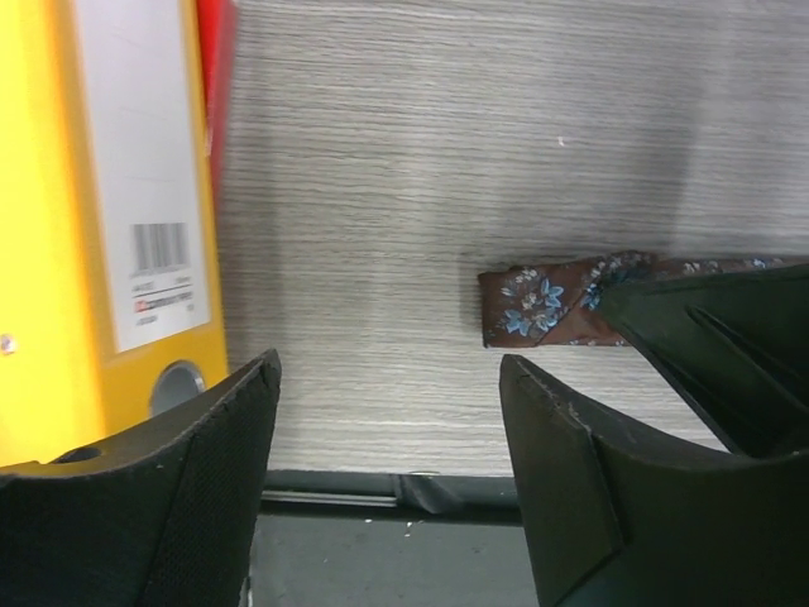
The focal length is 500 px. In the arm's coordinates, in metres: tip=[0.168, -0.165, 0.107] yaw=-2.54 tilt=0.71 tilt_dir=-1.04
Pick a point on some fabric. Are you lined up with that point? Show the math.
Fabric: pixel (532, 304)
Where the gripper would land if lowered vertically: (384, 311)
Gap right in the image ≈ 0.062 m
Gap up in the image ≈ 0.009 m
Image right, in the arm's axes = (cos(yaw), sin(yaw)) = (cos(-2.54), sin(-2.54)) = (-0.824, -0.566)
Image up, in the arm's axes = (-sin(yaw), cos(yaw)) = (0.566, -0.824)
Move = gap right × image right + gap up × image up = 0.062 × (-0.824, -0.566) + 0.009 × (0.566, -0.824) = (-0.046, -0.043) m
Target = tip + move = (0.168, -0.165) + (-0.046, -0.043) = (0.122, -0.208) m
Length of the move = √((-0.046)² + (-0.043)²) = 0.063 m
Lined up (within 0.02 m)? 0.063 ≥ 0.02, so no
